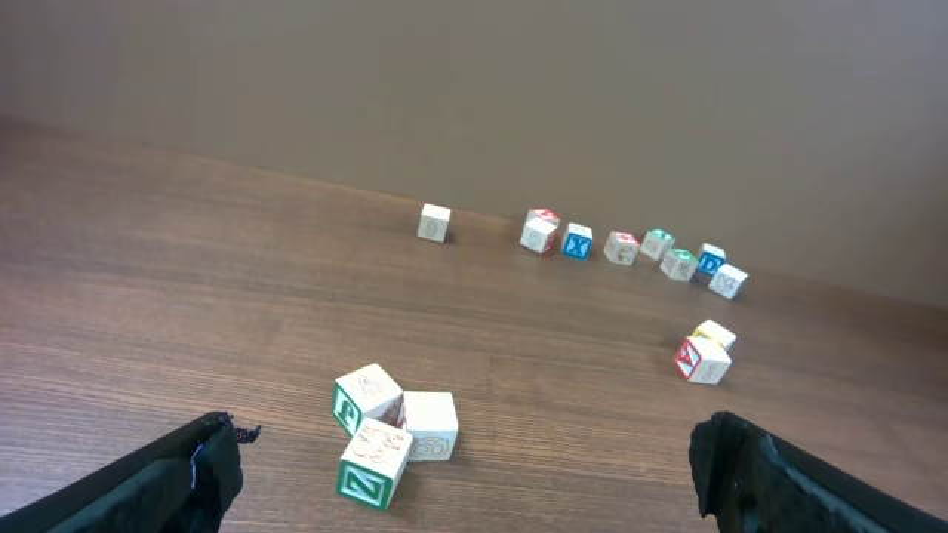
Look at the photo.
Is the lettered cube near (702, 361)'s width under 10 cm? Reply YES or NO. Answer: YES
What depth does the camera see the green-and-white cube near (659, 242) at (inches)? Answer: 24.5 in
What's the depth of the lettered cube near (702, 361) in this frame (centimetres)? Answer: 41.1 cm
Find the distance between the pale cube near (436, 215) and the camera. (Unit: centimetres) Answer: 51.8 cm
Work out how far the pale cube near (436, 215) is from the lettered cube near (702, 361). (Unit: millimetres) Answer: 294 mm
